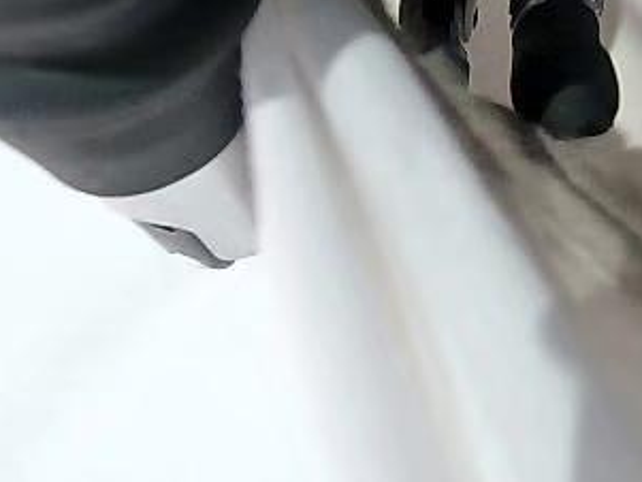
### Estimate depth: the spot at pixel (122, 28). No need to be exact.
~8 centimeters.

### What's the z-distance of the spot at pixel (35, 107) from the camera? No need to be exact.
~9 centimeters.

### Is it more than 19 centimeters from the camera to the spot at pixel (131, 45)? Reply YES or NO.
NO.

